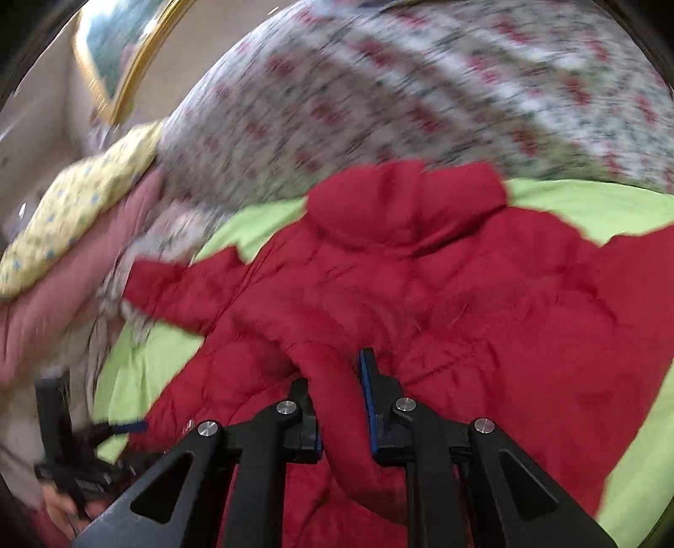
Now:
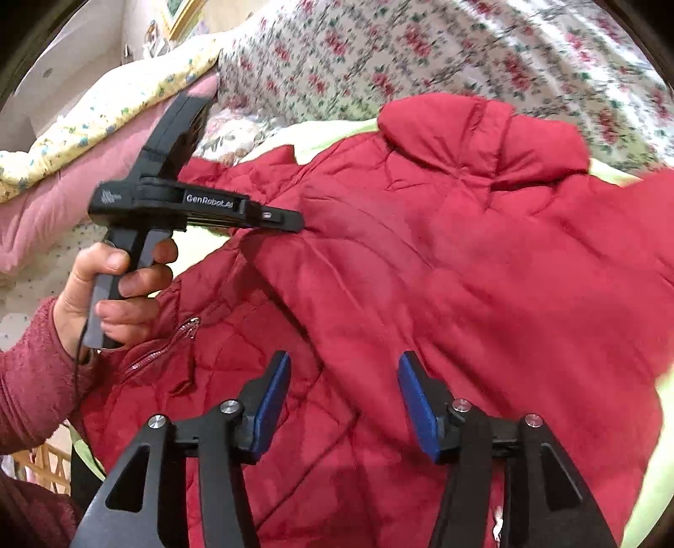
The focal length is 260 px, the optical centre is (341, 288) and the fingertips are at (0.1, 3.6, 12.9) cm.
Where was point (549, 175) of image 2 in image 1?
[466, 226]
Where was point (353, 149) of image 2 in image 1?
[287, 244]
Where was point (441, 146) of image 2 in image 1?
[362, 225]
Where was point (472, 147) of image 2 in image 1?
[389, 220]
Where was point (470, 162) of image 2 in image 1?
[390, 235]
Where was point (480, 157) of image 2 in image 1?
[398, 228]
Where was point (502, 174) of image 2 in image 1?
[421, 239]
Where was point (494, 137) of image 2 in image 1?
[407, 203]
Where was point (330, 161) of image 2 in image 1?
[271, 259]
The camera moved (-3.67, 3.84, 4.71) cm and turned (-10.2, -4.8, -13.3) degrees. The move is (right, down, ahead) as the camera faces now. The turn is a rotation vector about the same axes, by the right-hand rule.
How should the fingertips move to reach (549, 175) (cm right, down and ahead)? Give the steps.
Match in image 1: (466, 226)
Lens distortion: too large to triangulate
Depth ≈ 17.2 cm
Right of the camera ≈ 20.0 cm
Down from the camera ≈ -10.9 cm
Offset = (right, down, depth) - fingertips = (20.0, -10.9, 17.2) - (0.1, 3.6, 12.9) = (19.9, -14.5, 4.3) cm
Between the fingers? no
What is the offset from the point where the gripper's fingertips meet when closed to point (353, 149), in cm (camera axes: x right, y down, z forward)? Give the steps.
Match in image 1: (287, 244)
Lens distortion: too large to triangulate
Depth ≈ 28.3 cm
Right of the camera ≈ 1.4 cm
Down from the camera ≈ -16.9 cm
Offset = (right, down, depth) - fingertips = (1.4, -16.9, 28.3) - (0.1, 3.6, 12.9) = (1.3, -20.5, 15.4) cm
Between the fingers? no
